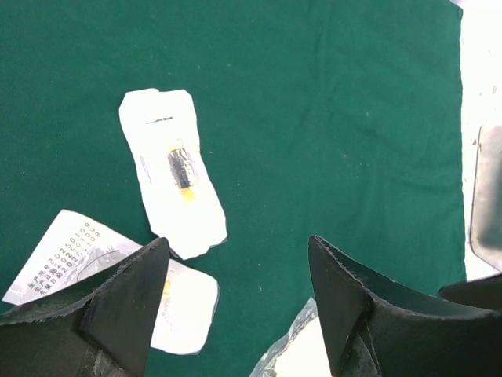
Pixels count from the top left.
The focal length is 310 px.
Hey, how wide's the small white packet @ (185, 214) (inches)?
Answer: 1.8in
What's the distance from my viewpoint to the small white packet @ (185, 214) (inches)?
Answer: 8.2in
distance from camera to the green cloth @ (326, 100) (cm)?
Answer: 29.7cm
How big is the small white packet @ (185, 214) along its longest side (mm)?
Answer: 116mm
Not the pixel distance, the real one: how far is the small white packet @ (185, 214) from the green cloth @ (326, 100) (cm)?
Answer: 18.0cm
